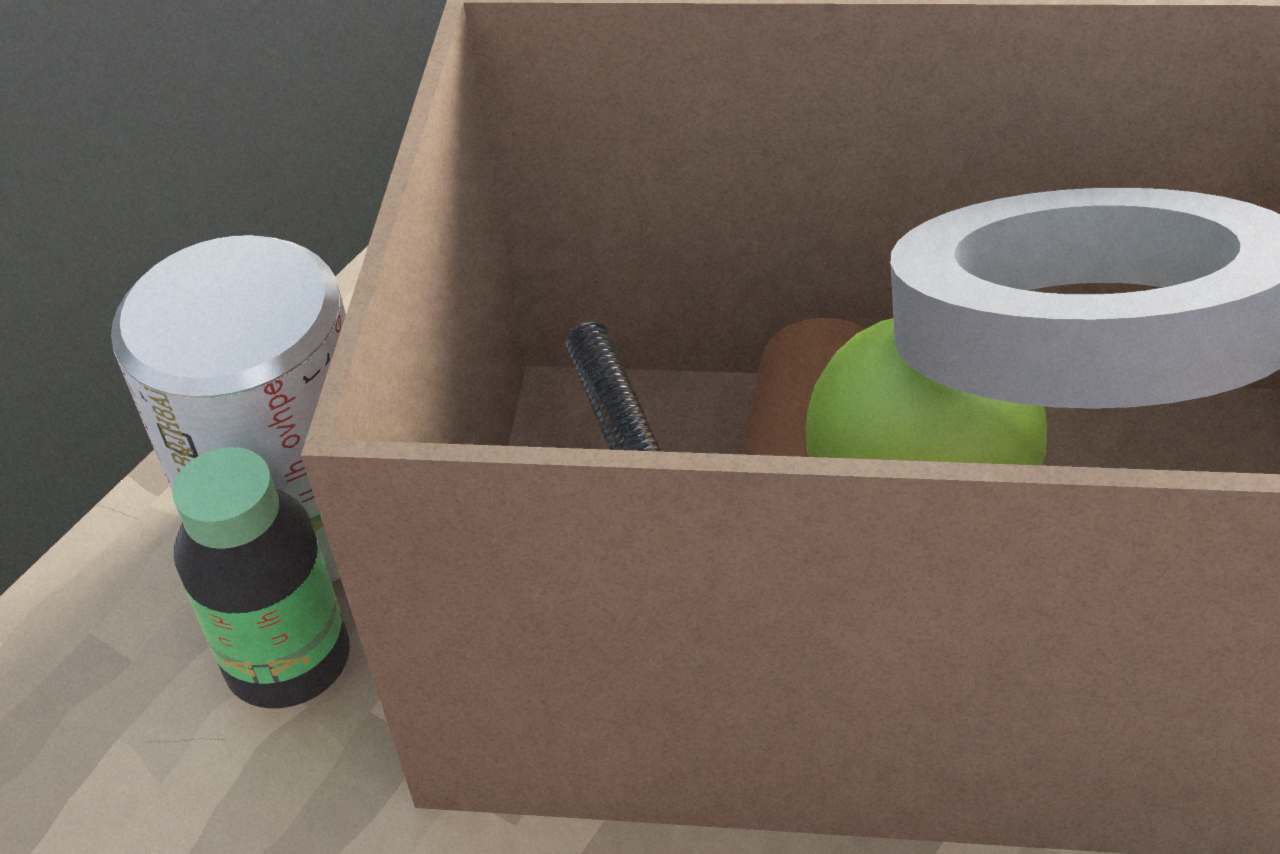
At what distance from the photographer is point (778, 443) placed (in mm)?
571

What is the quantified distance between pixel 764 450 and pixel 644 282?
0.103 meters

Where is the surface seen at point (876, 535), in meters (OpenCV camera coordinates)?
(0.058, 0.027, 0.434)

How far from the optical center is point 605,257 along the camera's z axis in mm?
640

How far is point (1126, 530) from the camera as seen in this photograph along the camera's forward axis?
422 millimetres

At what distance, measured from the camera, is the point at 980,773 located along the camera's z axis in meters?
0.509

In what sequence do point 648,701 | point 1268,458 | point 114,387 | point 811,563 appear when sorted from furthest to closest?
point 114,387 → point 1268,458 → point 648,701 → point 811,563

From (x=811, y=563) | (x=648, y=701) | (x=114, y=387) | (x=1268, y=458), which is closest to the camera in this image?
(x=811, y=563)

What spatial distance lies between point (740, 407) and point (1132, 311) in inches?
9.63

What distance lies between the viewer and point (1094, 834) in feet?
1.727

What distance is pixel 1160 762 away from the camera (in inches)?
19.45

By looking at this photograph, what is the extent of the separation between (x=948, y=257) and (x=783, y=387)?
4.56 inches

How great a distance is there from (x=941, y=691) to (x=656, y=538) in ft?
0.317

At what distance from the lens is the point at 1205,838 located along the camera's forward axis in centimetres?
52.1

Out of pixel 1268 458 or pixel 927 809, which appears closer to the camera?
pixel 927 809

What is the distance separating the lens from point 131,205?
106.4cm

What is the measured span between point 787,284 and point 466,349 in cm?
12.7

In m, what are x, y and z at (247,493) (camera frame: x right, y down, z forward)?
(-0.120, 0.020, 0.536)

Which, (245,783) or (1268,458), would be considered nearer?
(245,783)

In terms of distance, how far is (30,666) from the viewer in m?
0.610

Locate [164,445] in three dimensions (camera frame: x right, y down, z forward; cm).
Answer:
(-15.5, 0.6, 57.2)

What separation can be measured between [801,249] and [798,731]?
0.195 metres
